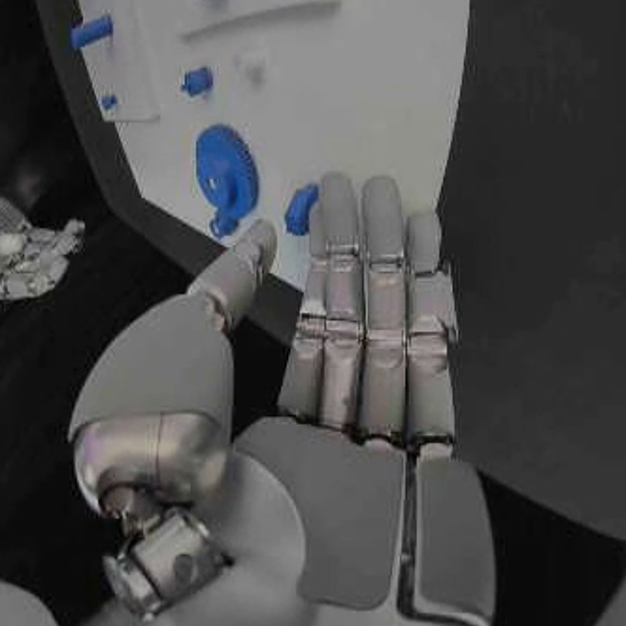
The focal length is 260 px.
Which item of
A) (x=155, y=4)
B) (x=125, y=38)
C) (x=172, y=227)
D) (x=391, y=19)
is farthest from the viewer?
(x=172, y=227)

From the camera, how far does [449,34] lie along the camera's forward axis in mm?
67

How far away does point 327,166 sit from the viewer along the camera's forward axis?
0.133 meters

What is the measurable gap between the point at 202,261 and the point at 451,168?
0.945 ft

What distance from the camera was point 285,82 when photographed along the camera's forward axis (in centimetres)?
11.0

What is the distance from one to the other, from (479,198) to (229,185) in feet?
0.485

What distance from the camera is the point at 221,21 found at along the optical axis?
0.301 ft

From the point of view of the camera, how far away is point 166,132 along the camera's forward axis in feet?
0.607

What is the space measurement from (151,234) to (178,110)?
0.271m

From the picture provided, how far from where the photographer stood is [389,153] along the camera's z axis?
4.37 inches

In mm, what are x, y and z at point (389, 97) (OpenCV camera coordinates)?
(36, -72, 94)

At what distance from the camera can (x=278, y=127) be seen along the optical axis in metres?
0.130

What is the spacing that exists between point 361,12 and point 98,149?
1.588ft

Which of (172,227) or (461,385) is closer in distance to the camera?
(461,385)

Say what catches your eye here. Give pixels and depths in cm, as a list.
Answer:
- board [379,48]: 8.2 cm

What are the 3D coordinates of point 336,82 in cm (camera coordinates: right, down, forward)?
(1.4, -8.4, 10.0)

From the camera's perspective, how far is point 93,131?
28.9 cm

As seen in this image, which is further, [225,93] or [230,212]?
[230,212]
